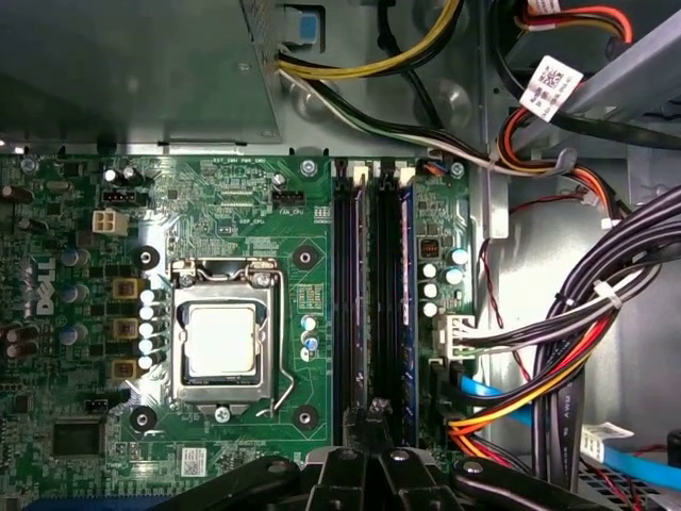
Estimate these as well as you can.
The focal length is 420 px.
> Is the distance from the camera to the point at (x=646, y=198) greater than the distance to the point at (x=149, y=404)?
No
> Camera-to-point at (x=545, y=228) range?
Roughly 8.9 in
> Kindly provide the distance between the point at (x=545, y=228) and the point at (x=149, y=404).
Roughly 8.6 in
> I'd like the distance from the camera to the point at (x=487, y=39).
Roughly 8.6 in
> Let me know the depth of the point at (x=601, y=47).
Roughly 7.6 in
